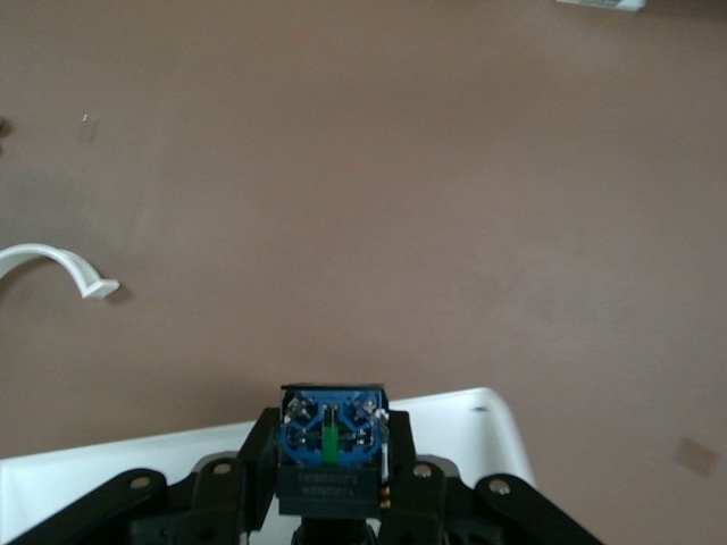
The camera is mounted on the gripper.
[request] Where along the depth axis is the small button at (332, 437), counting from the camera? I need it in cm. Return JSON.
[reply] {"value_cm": 13.3}
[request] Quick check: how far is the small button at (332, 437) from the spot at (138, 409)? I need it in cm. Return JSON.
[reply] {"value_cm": 39.5}
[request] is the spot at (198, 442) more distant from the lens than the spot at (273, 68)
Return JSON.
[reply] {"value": false}
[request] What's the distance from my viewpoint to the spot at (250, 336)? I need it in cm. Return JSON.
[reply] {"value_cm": 44.4}
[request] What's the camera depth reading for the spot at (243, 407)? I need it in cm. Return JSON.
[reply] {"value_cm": 43.4}
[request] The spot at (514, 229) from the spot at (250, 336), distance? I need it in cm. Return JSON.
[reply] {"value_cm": 28.3}
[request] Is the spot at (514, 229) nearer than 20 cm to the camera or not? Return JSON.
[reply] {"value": false}
